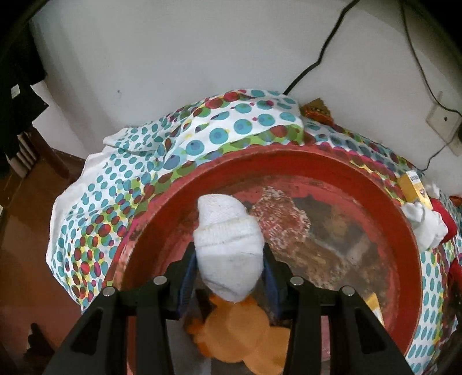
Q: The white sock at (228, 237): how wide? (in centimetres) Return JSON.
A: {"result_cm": 4.2}
